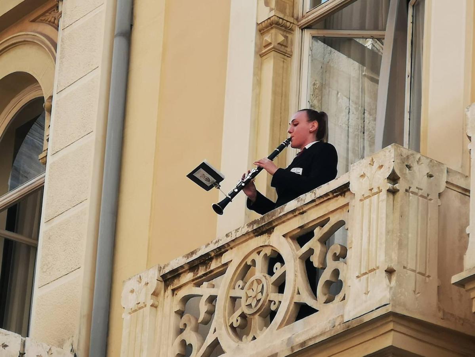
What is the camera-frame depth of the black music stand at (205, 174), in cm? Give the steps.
Opposite edges: (195, 168), (219, 186)
True size across the view ≈ 17.5 cm
Apparent size = √((219 − 195)² + (186 − 168)²) = 30 px
Focal length ≈ 2750 px
Depth = focal length × true size ÷ apparent size = 2750 × 17.5 ÷ 30 = 1604.2 cm
